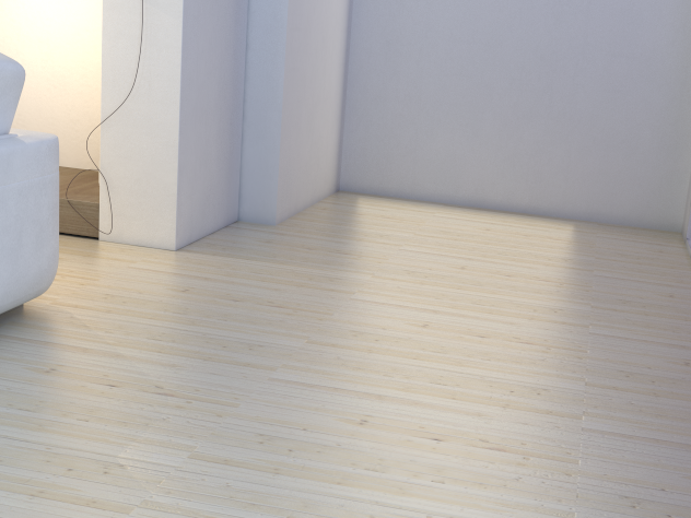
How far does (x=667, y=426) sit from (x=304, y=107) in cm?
288

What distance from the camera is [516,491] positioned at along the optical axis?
87.4 inches

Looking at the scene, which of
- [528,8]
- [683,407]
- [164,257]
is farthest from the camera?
[528,8]

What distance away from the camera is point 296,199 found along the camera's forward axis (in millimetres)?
5086

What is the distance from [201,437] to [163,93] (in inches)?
79.1

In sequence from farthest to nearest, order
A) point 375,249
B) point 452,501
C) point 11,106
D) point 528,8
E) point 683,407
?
point 528,8, point 375,249, point 11,106, point 683,407, point 452,501

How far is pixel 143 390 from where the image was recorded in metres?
2.67

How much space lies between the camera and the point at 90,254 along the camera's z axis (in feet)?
13.2

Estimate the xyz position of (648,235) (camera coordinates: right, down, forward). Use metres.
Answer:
(1.68, -0.13, 5.26)

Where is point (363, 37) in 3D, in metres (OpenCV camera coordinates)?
(0.11, -1.29, 5.66)

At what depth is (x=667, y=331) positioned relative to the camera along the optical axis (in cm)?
352

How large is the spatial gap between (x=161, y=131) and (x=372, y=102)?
1.95m

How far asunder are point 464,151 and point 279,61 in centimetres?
147

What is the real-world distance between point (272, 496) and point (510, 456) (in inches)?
24.8

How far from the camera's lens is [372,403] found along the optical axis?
267 cm

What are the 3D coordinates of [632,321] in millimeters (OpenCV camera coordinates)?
(1089, 239, 3617)

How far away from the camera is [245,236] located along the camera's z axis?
452cm

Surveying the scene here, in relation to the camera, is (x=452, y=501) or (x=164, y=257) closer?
(x=452, y=501)

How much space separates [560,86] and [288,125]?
166cm

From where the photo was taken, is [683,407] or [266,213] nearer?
[683,407]

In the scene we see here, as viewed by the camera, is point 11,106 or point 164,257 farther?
point 164,257

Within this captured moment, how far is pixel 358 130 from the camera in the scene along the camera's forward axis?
5793mm

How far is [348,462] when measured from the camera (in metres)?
2.31
